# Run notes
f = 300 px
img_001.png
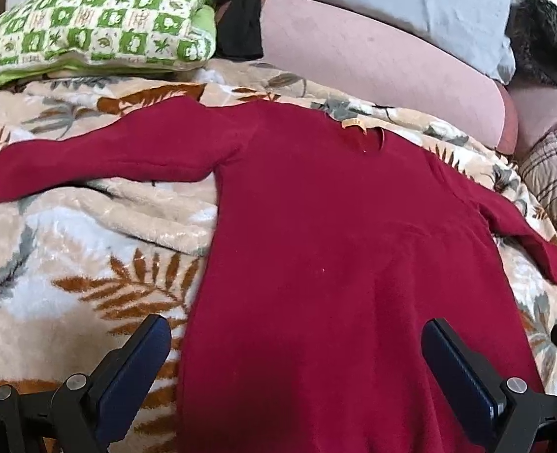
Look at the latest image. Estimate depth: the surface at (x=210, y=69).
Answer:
Approx. 50.3 centimeters.
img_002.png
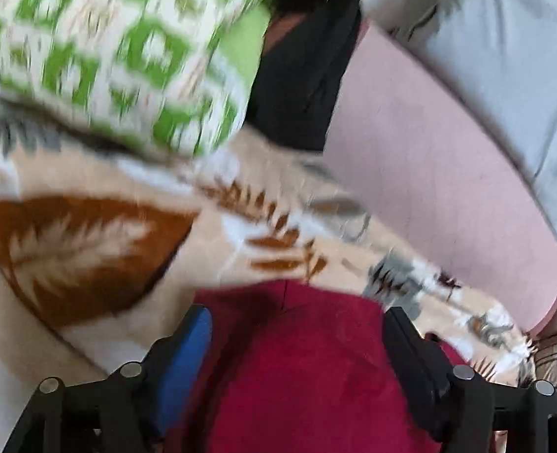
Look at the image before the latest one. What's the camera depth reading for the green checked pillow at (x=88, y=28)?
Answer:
Approx. 32.2 centimeters.
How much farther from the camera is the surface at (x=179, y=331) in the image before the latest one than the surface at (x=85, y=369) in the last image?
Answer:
5.6 centimeters.
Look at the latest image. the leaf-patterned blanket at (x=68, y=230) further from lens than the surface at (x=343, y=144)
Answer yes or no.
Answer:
No.
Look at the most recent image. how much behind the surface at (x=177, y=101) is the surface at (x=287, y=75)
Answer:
Approx. 10.6 centimeters.
